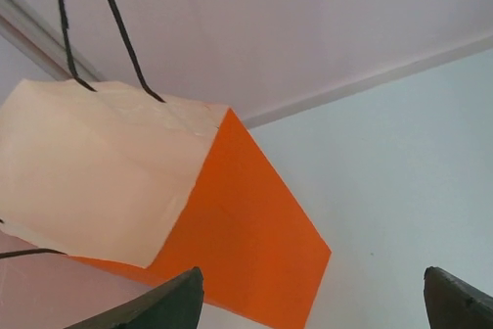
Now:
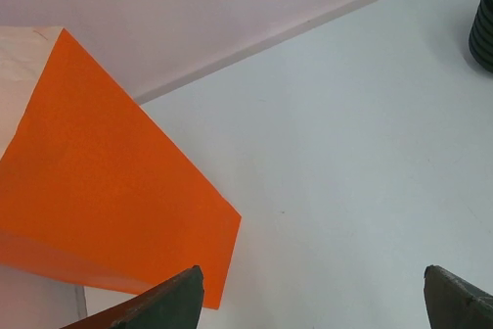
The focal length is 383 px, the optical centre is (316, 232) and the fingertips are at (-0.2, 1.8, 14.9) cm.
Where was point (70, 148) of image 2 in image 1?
[218, 209]
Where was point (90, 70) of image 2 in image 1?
[241, 141]
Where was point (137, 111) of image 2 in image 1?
[262, 159]
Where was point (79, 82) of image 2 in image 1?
[232, 153]
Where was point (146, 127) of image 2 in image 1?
[265, 172]
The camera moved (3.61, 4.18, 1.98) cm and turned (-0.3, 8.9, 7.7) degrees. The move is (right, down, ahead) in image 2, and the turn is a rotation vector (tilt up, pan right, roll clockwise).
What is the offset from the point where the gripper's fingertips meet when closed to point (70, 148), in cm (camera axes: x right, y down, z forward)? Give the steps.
In image 1: (218, 209)
Lens distortion: small
Corrected for the turn = (218, 209) rotated by (0.3, -8.9, -7.7) degrees = (149, 224)
Disparity in x = 149 - 70 = 79 px
Pixels from centre = 149 - 316 = -167 px
Depth = (focal length × move right - pixels from centre × move ahead) / disparity = (383 × 3.61 - (-167) × 1.98) / 79 = (1382.63 - (-330.66)) / 79 = 1713.29 / 79 = 21.7 cm
Right of the camera = (x - centre x) × depth / focal length = (70 - 316) × 21.7 / 383 = -13.9 cm
Down from the camera = (y - centre y) × depth / focal length = (148 - 232) × 21.7 / 383 = -4.8 cm
From the fingertips = (right, down, depth) - fingertips = (-13.9, -4.8, 21.7) - (-0.2, 1.8, 14.9) = (-13.7, -6.6, 6.8) cm
Between the fingers? no
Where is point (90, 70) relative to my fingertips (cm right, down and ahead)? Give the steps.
In image 1: (241, 141)
Lens distortion: small
Corrected for the turn = (241, 141) rotated by (0.3, -8.9, -7.7) degrees = (164, 150)
Disparity in y = 150 - 70 = 80 px
Pixels from centre = 150 - 232 = -82 px
Depth = (focal length × move down - pixels from centre × move ahead) / disparity = (383 × 4.18 - (-82) × 1.98) / 80 = (1600.94 - (-162.36)) / 80 = 1763.3 / 80 = 22.0 cm
Right of the camera ≈ -13.1 cm
Down from the camera ≈ -9.4 cm
From the fingertips = (right, down, depth) - fingertips = (-13.1, -9.4, 22.0) - (-0.2, 1.8, 14.9) = (-12.9, -11.2, 7.1) cm
Between the fingers? no
